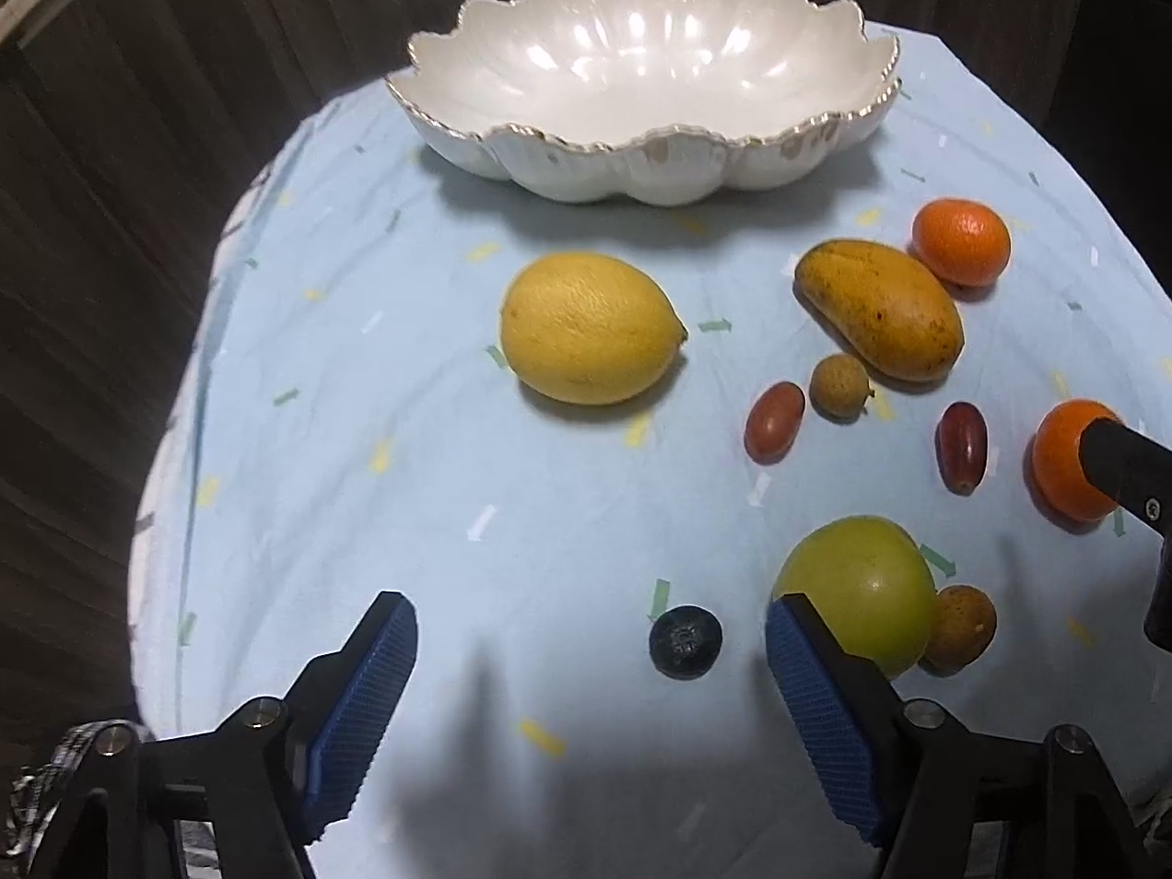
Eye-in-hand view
Prompt: In the real world, how wide is the lemon?
[a] 6.1 cm [b] 3.9 cm [c] 14.7 cm [d] 9.5 cm
Response: a

Prompt: Let me know the depth of the light blue cloth.
[a] 11.3 cm [b] 3.6 cm [c] 20.0 cm [d] 6.4 cm
Response: c

Prompt: Estimate how far the lemon seen at x=588, y=329 lies from the empty white scalloped bowl seen at x=652, y=94 in the physical scene.
[a] 2.5 cm [b] 11.1 cm [c] 23.6 cm [d] 5.2 cm
Response: c

Prompt: Check which of the green apple and the mango is farther from the camera.
[a] the mango [b] the green apple
Response: a

Prompt: Please compute the straight-line distance between the blueberry seen at x=686, y=642 and the mango seen at x=878, y=310.
[a] 9.1 cm [b] 13.3 cm
Response: b

Prompt: Please identify which of the blueberry and the empty white scalloped bowl is nearest the camera.
[a] the blueberry [b] the empty white scalloped bowl
Response: a

Prompt: In this picture, how far from the camera is the lemon?
[a] 49.4 cm [b] 29.3 cm [c] 17.4 cm
Response: c

